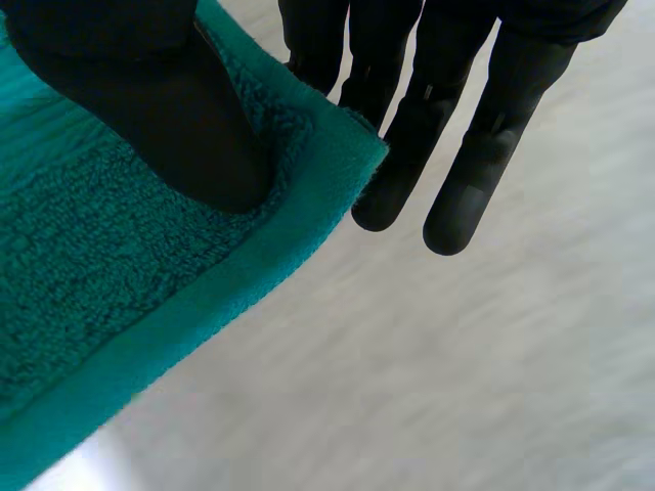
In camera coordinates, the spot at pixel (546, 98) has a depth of 524 mm.
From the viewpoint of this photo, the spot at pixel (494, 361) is 513 mm away.
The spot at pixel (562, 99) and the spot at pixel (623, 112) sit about 84 mm from each other.
